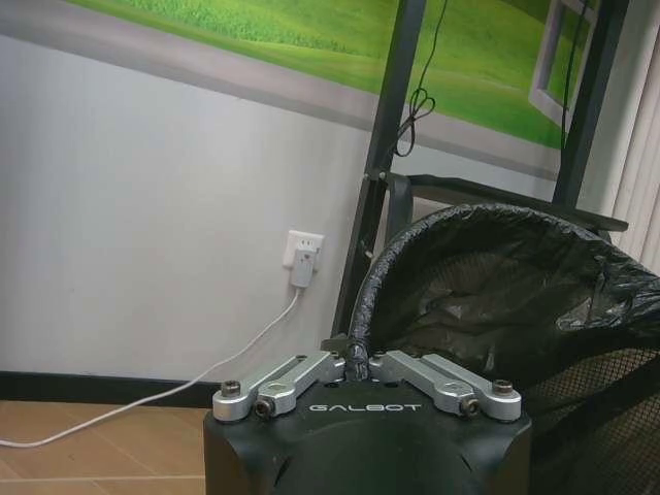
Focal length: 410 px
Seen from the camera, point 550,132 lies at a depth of 1087mm.
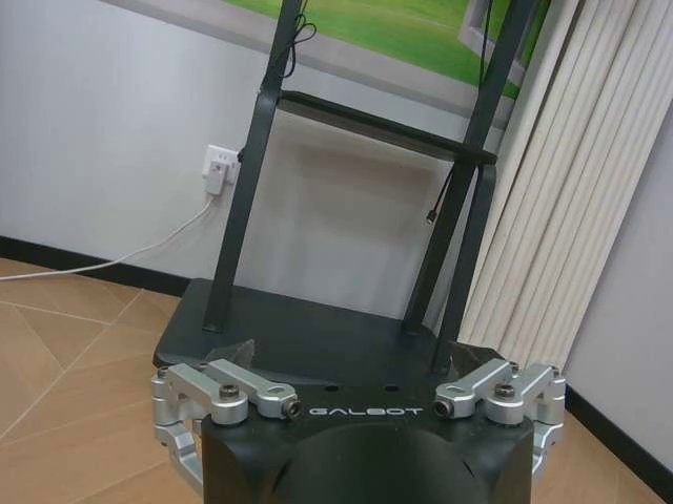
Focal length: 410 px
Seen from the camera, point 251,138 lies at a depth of 821mm.
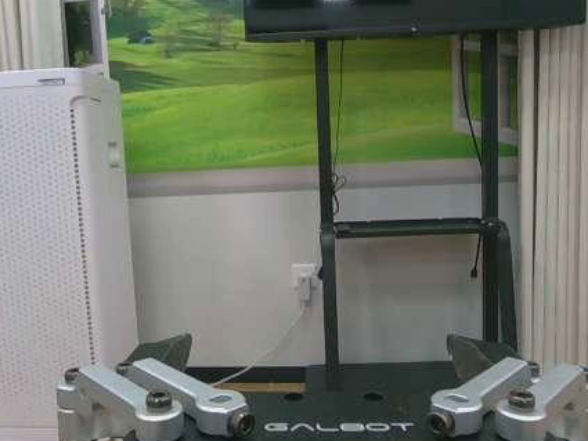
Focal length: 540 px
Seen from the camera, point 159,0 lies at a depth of 1827mm.
